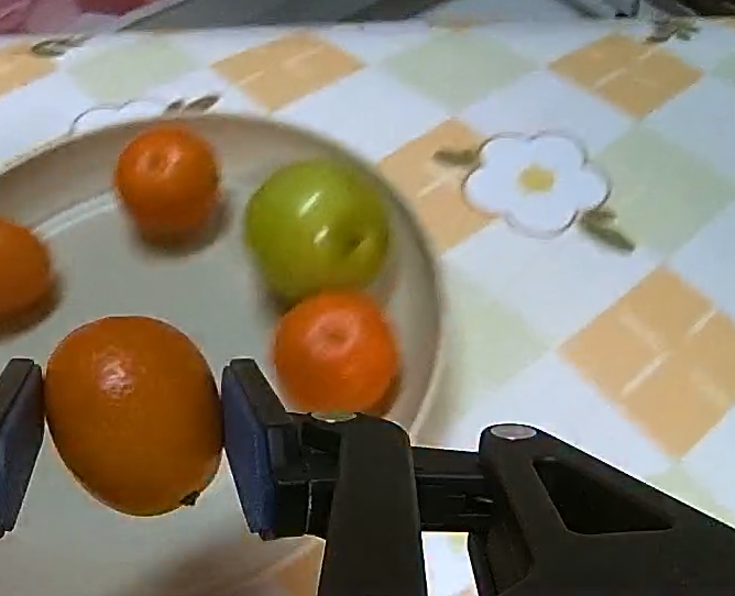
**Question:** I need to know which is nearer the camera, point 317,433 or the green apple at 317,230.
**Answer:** point 317,433

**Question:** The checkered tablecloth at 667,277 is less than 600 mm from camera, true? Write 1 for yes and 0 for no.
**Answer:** 1

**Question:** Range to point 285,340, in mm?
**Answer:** approximately 241 mm

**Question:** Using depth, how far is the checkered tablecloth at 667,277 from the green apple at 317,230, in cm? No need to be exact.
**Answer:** approximately 13 cm

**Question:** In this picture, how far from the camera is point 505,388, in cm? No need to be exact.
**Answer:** approximately 26 cm

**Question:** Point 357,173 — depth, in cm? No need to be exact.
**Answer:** approximately 29 cm

